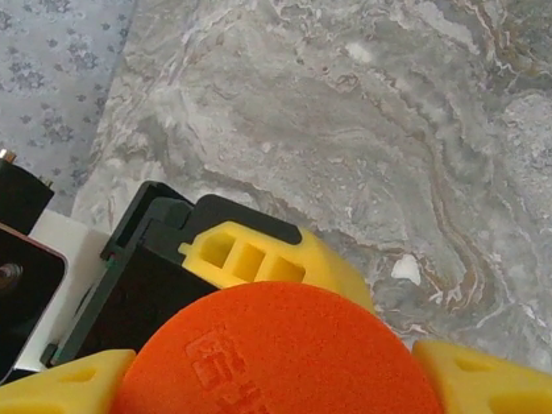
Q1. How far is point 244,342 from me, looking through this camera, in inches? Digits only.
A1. 3.1

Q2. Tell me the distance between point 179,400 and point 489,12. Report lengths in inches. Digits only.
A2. 13.4

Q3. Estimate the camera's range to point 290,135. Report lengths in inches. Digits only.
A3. 17.3

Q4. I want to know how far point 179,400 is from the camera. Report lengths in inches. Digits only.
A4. 3.0

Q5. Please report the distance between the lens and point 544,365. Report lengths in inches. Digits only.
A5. 10.6

